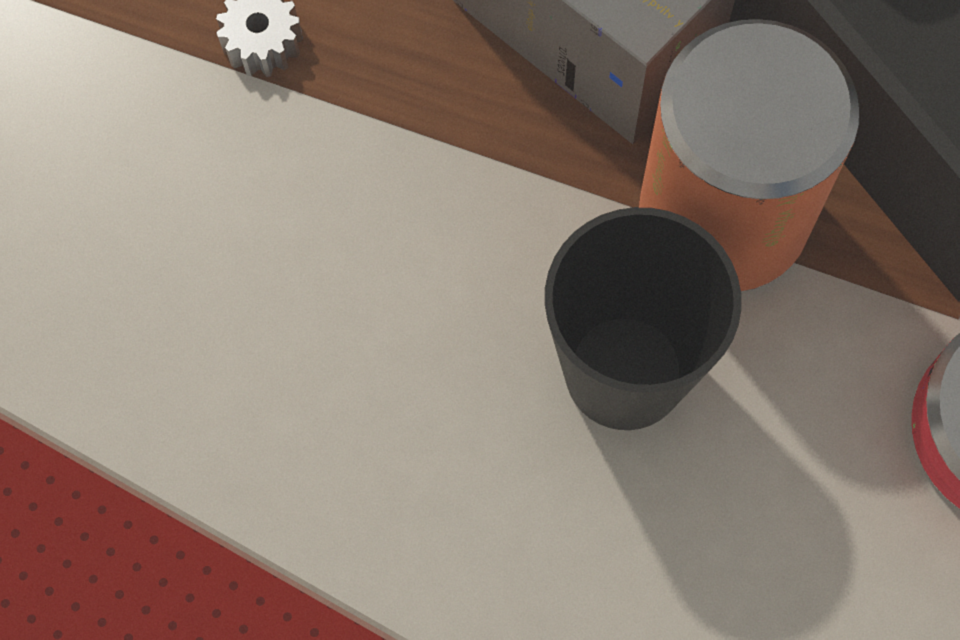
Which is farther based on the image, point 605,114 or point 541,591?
point 605,114

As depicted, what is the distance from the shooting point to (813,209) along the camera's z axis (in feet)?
2.066

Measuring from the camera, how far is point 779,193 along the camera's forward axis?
1.958ft

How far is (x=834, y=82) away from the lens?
1.994 feet

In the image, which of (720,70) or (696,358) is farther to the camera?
(696,358)

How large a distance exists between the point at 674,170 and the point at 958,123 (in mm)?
175

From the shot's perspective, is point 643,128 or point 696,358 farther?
point 643,128

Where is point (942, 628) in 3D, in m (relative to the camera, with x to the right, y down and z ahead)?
(0.185, 0.123, 0.651)

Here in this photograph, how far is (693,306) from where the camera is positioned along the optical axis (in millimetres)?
648

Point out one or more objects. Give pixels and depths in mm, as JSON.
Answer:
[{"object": "can", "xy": [752, 140], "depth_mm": 600}, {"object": "gear", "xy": [262, 44], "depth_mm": 721}]

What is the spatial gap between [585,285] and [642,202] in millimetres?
62

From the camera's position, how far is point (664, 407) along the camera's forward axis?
0.634 metres

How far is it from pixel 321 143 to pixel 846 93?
238 millimetres

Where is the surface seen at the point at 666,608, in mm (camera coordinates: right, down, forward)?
(75, 116, 655)

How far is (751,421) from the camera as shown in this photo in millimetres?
680

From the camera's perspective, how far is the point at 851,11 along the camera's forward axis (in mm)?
738

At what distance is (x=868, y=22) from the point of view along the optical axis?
0.736 m

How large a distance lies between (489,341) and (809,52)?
18.1 centimetres
